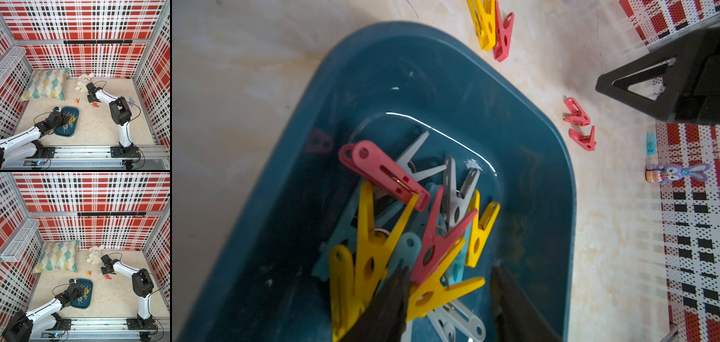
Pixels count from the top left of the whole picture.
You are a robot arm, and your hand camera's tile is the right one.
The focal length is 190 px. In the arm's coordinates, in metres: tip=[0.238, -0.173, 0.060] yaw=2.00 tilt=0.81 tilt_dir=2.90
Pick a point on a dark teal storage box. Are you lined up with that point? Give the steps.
Dark teal storage box: at (542, 148)
Spot straight below the gripper: (430, 265)
Error right in the image: about 0.077 m
Error up in the image: about 0.070 m
Image right, in the arm's axes = (cos(yaw), sin(yaw)) = (cos(2.00), sin(2.00)) = (-0.416, 0.909)
Image up, in the arm's axes = (-sin(yaw), cos(yaw)) = (-0.909, -0.416)
Move = error right * image right + error up * image up = 0.077 * (-0.416, 0.909) + 0.070 * (-0.909, -0.416) = (-0.096, 0.041) m
Target = tip + move = (0.238, -0.173) + (-0.096, 0.041) = (0.142, -0.132) m
Distance to move = sqrt((-0.096)^2 + 0.041^2) = 0.104 m
Lined up (within 0.02 m)? 0.104 >= 0.02, so no
